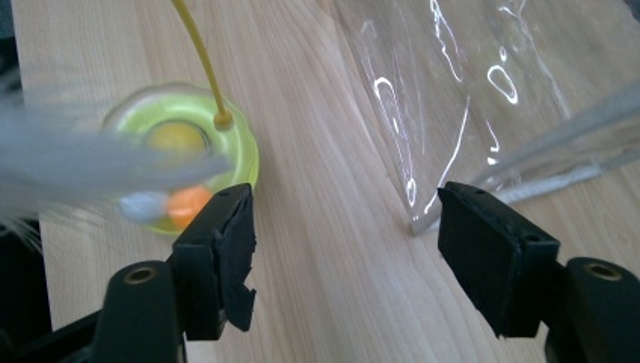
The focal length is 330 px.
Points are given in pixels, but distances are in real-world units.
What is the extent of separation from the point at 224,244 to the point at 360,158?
194mm

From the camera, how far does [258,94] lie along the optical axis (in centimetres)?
25.8

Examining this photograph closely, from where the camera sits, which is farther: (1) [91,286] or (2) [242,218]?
(1) [91,286]

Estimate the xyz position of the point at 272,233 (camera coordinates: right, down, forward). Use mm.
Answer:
(-32, 36, 227)

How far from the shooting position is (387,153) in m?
0.261

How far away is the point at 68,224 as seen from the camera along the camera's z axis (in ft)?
0.676

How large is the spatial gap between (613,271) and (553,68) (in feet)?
1.112

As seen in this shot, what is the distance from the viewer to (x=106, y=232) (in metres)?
0.209

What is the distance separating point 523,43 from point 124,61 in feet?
1.194

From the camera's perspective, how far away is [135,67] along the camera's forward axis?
0.805 feet

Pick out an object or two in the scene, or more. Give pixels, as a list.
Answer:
- toy [186, 159]

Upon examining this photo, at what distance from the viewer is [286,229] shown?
9.04 inches

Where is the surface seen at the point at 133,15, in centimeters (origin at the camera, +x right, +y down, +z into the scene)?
(-14.8, -13.1, 25.9)

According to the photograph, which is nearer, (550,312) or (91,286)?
(550,312)

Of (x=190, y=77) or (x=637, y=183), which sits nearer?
(x=190, y=77)

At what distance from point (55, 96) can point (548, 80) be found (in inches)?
16.53

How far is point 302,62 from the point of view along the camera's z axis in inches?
10.79

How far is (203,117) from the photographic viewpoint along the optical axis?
6.76 inches
